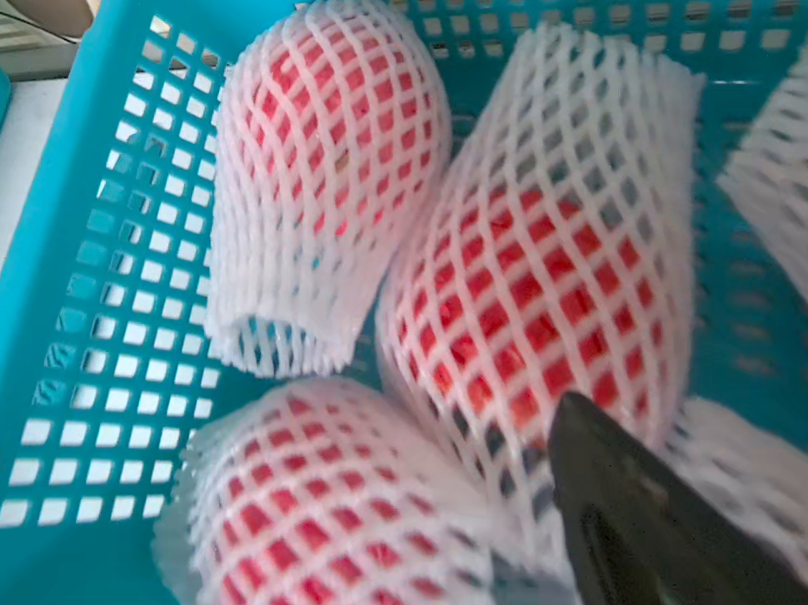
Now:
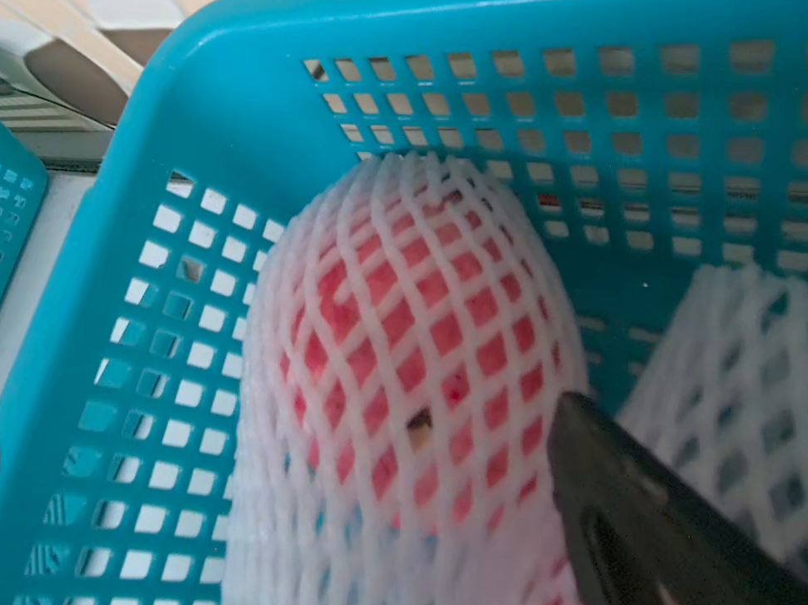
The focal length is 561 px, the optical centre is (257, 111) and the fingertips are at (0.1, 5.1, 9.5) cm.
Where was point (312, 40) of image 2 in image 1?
out of view
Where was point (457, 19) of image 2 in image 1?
out of view
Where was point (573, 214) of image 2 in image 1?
[453, 37]
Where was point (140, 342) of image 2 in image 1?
[119, 199]
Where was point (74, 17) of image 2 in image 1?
out of view
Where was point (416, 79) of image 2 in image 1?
out of view
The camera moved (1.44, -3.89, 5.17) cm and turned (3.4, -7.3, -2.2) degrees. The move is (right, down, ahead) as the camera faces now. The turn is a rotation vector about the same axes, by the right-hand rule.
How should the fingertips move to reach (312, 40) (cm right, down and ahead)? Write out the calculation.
Match in image 1: out of view, so can't triangulate
Depth by eye ≈ 14.8 cm
Right of the camera ≈ 1.5 cm
Down from the camera ≈ -1.7 cm
From the fingertips = (right, down, depth) - fingertips = (1.5, -1.7, 14.8) - (0.1, 5.1, 9.5) = (1.4, -6.8, 5.3) cm
If I closed now, would that point be between the fingertips? no
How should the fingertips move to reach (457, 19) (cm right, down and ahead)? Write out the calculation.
Match in image 1: out of view, so can't triangulate
Depth by eye ≈ 12.3 cm
Right of the camera = (x - centre x) * depth / focal length = (457 - 257) * 12.3 / 561 = 4.4 cm
Down from the camera = (y - centre y) * depth / focal length = (19 - 111) * 12.3 / 561 = -2.0 cm
From the fingertips = (right, down, depth) - fingertips = (4.4, -2.0, 12.3) - (0.1, 5.1, 9.5) = (4.3, -7.1, 2.8) cm
If I closed now, would that point be between the fingertips? no
